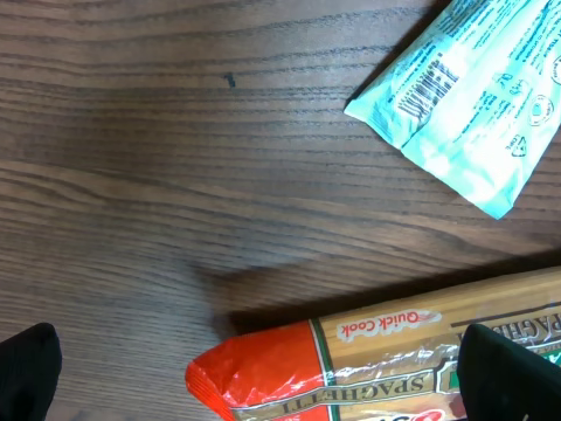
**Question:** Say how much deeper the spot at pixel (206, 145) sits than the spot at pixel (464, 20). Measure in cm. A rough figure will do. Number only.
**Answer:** 3

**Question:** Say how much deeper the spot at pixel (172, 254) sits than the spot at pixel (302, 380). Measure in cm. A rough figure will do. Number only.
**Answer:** 3

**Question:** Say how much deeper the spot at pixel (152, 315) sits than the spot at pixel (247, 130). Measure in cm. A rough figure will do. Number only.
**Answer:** 3

